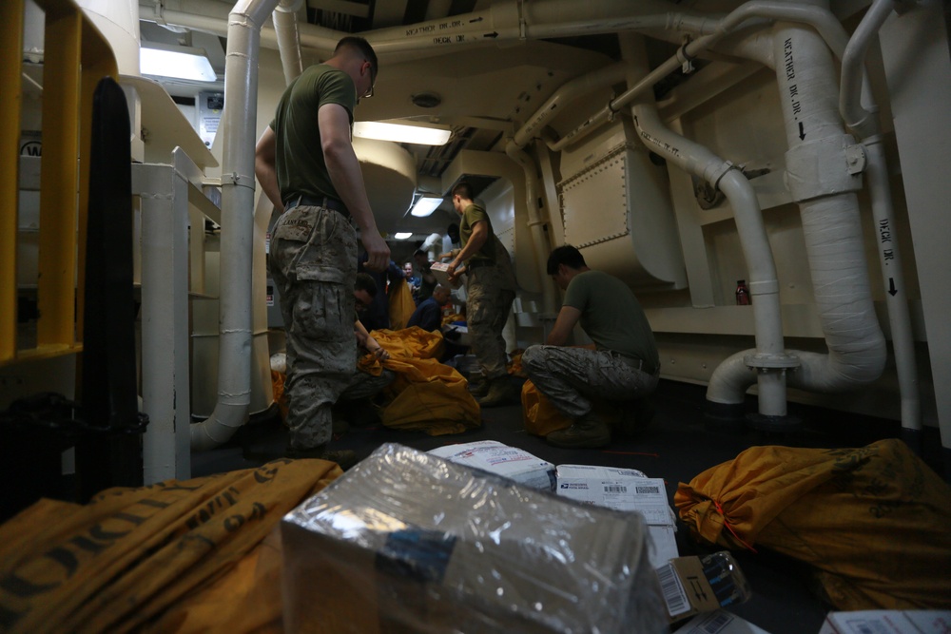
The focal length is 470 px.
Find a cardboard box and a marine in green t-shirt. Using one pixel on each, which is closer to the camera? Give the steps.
Cardboard box: at (501, 462), depth ≈ 124.2 cm
Marine in green t-shirt: at (598, 366), depth ≈ 209.9 cm
Comparison: 124.2 < 209.9
Closer to the camera: cardboard box
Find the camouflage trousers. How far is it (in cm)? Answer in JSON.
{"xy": [316, 316], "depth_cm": 156.8}
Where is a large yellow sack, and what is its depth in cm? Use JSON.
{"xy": [422, 385], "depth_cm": 236.1}
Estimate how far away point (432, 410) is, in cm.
234.7
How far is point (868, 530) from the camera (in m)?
1.100
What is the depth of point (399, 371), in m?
2.403
